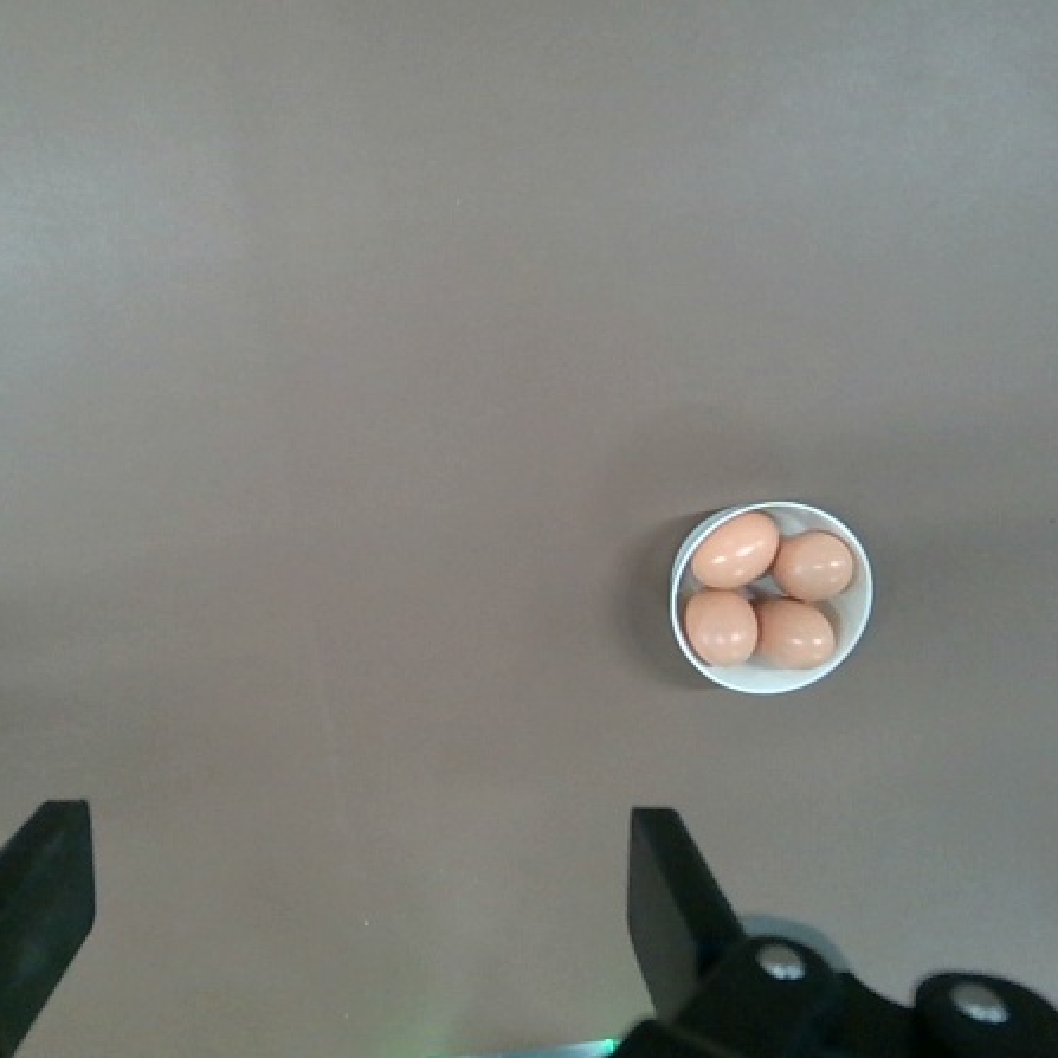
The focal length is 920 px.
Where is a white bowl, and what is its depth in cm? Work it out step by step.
Location: (846, 609)
Edges: (671, 597), (872, 597)
Size in the image = 872 − 671 = 201 px
Real size ≈ 11.6 cm
Distance from the camera = focal length × real size ÷ size in the image = 920 × 11.6 ÷ 201 = 53.1 cm
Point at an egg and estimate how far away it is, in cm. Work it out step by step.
Location: (737, 550)
Edges: (693, 573), (778, 531)
Size in the image = √((778 − 693)² + (573 − 531)²) = 95 px
Real size ≈ 5.6 cm
Distance from the camera = focal length × real size ÷ size in the image = 920 × 5.6 ÷ 95 = 54.2 cm
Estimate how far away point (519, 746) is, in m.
0.602
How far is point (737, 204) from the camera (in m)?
0.528
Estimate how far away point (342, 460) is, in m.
0.561
